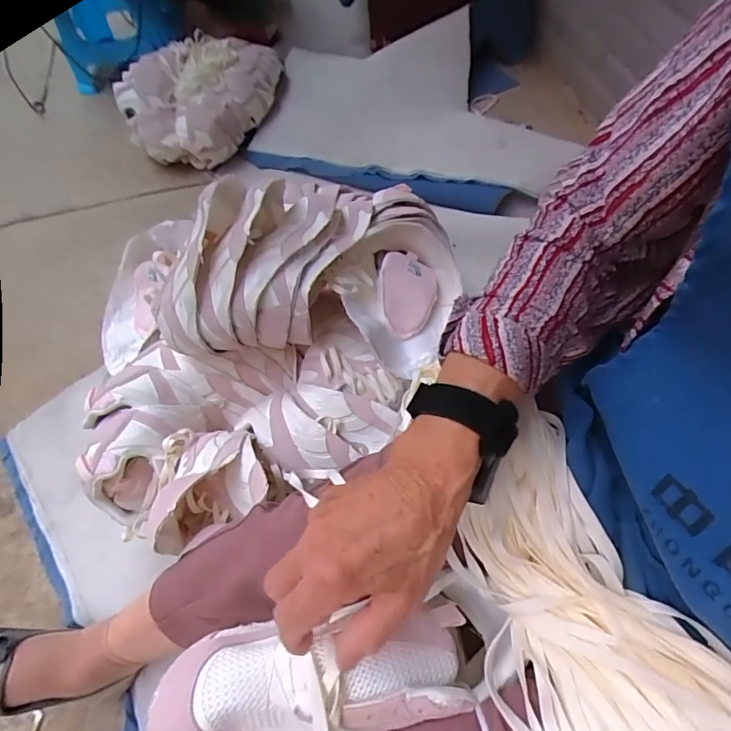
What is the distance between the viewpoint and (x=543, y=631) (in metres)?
0.312

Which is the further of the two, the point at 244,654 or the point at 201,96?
the point at 201,96

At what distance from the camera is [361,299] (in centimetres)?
65.5

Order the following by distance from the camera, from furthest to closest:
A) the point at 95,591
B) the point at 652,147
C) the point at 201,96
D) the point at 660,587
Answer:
the point at 201,96, the point at 95,591, the point at 660,587, the point at 652,147

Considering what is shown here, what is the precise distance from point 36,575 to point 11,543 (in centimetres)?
7.5

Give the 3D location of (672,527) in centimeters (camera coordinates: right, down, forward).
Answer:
(16.4, 8.6, 25.9)

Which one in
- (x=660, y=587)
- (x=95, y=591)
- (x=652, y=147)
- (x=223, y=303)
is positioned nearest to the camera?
(x=652, y=147)

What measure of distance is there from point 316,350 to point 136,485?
0.290 m

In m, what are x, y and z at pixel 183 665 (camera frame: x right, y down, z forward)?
(-0.121, 0.200, 0.323)

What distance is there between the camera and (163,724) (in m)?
0.294

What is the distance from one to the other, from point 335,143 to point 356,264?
2.905ft

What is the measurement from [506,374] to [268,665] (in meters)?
0.235

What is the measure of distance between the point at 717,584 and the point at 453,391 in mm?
160

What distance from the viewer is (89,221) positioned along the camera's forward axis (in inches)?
46.97

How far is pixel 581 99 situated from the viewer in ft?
4.164

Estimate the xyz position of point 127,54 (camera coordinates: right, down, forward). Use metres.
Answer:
(-0.701, -0.915, 1.424)

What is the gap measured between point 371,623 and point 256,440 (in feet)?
1.284

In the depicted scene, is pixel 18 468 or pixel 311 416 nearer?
pixel 311 416

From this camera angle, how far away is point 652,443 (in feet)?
0.885

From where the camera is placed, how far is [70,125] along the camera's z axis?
4.640 feet

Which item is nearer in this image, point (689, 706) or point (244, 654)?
point (689, 706)

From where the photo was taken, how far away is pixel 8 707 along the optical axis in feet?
1.672

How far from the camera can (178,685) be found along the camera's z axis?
311 millimetres
